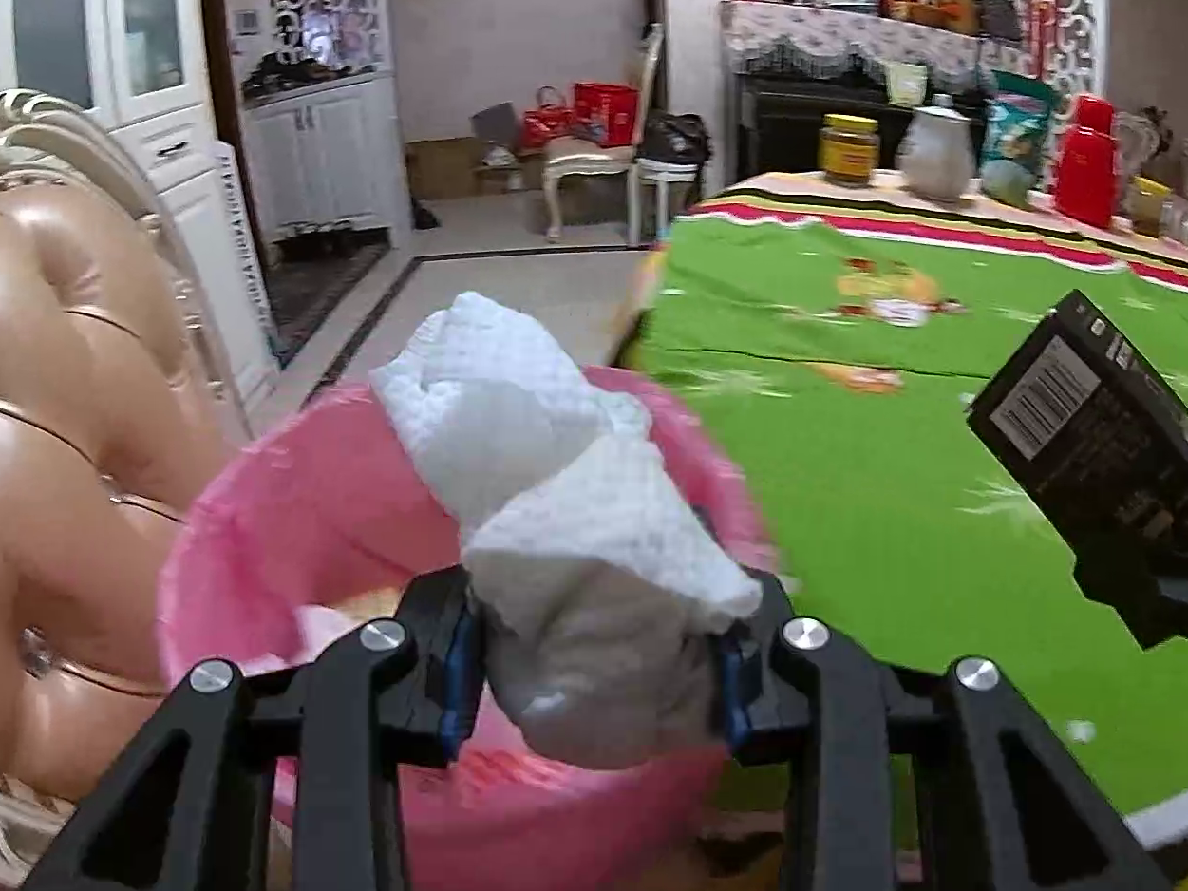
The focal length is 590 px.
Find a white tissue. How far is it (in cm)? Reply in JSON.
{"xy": [603, 581], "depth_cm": 7.3}
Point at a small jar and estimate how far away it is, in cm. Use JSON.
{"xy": [851, 140], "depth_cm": 78.3}
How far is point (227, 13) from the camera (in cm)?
217.1
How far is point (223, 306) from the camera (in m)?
1.54
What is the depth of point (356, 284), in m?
2.63
